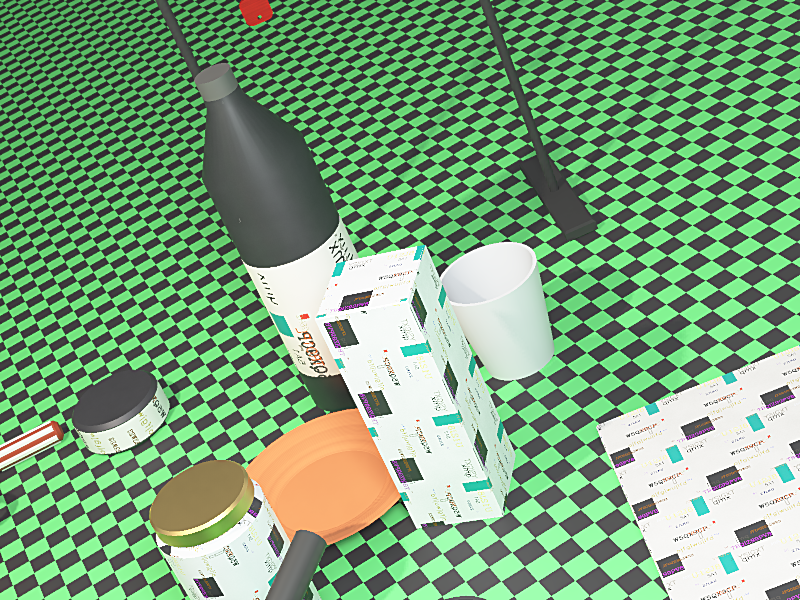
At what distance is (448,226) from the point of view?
5.164 feet

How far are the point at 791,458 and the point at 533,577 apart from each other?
7.72 inches

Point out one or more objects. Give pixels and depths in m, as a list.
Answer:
- plate (325, 477): 1.313 m
- jar (220, 533): 1.089 m

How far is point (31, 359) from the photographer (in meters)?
1.66

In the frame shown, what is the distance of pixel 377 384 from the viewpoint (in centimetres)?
114.6

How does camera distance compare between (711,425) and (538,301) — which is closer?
(711,425)

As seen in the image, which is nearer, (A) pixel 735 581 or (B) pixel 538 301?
(A) pixel 735 581

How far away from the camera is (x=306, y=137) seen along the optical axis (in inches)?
72.96

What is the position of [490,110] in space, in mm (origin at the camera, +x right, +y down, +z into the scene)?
(97, -202, 1741)

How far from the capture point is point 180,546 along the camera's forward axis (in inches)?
43.09

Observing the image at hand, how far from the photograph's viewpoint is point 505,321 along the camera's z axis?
1290mm

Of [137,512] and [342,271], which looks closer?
[342,271]

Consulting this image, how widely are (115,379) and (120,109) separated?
71.6 cm

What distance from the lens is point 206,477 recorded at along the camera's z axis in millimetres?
1127

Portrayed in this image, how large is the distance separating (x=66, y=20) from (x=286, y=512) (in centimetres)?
141.8

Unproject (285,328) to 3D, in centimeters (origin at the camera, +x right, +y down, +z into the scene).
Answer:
(-9.5, 2.4, 134.8)

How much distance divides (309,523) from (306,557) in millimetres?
251

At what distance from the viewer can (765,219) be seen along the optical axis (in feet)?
4.56
